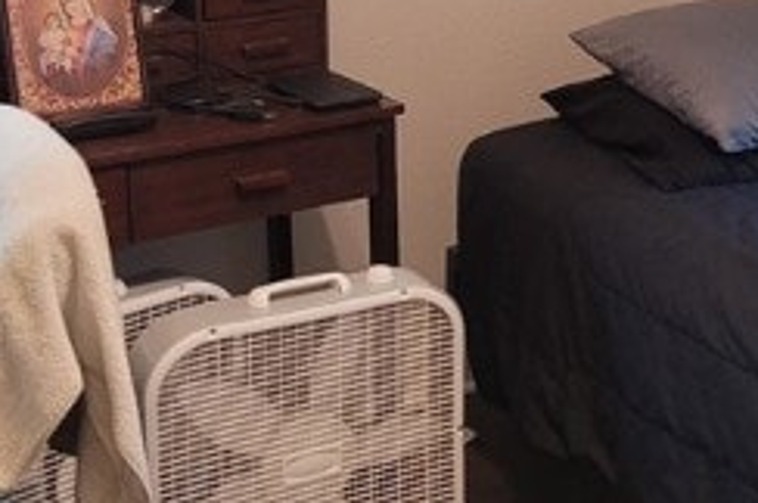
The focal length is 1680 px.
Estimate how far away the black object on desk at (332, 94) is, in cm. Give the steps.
Edges: (268, 91), (380, 91)
True span ≈ 18.8 cm
Apparent span = 380 - 268 = 112 px
Depth = focal length * true span / apparent span = 1680 * 18.8 / 112 = 282.0 cm
